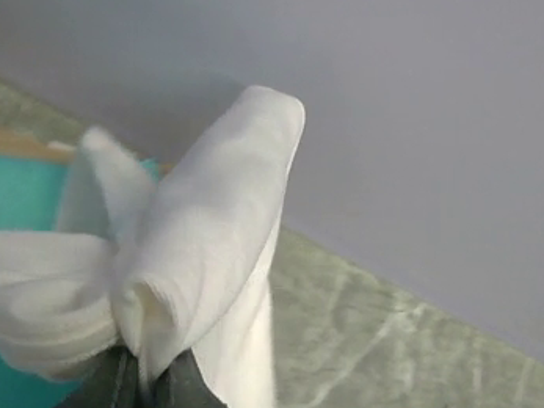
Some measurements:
[request] what is distance between the point at [123, 101] and the point at [137, 174]
Use centimetres. Digits only.
[reply] 22.7
[request] what is distance between the point at [229, 229] and the point at [3, 87]
Use centimetres. Digits only.
[reply] 28.1
[request] what is distance between the point at [90, 109] and the point at [339, 377]
Use centimetres. Digits only.
[reply] 29.2
[request] camera to the point at [339, 377] distance pls
Use centimetres. Digits only.
[reply] 51.0
[request] Would you say the point at [229, 229] or the point at [3, 87] is farther from the camera?
[reply] point at [3, 87]
